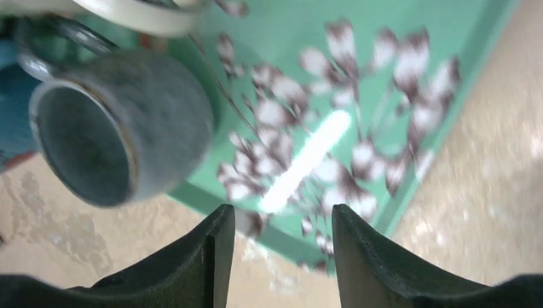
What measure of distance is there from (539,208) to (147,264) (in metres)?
0.221

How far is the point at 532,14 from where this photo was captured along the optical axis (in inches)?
7.01

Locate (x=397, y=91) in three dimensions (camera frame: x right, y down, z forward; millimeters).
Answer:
(74, -36, 214)

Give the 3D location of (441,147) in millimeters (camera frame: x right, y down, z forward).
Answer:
(102, -4, 219)

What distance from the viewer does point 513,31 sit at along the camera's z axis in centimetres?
18.4

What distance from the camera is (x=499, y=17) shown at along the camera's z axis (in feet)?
0.573

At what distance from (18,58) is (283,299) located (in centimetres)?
26.6

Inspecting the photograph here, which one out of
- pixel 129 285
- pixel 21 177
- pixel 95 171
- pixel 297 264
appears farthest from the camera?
pixel 21 177

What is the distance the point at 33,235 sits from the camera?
0.471 meters

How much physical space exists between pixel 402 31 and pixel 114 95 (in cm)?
15.8

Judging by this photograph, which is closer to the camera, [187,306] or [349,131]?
[187,306]

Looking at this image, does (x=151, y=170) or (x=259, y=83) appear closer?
(x=151, y=170)

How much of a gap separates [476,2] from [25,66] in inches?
9.89

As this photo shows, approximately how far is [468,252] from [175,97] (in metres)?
0.211

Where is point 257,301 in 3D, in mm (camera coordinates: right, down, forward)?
(-13, 138, 339)

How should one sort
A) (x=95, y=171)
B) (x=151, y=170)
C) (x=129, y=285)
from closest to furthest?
1. (x=129, y=285)
2. (x=151, y=170)
3. (x=95, y=171)

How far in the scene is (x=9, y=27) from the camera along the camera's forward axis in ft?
0.789

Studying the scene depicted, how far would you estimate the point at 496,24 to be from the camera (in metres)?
0.176

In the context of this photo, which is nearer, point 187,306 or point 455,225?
point 187,306

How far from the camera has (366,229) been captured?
0.110 meters

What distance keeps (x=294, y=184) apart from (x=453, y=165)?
0.107 meters

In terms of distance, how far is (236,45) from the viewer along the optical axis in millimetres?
248

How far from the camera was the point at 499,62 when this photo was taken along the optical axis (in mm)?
191
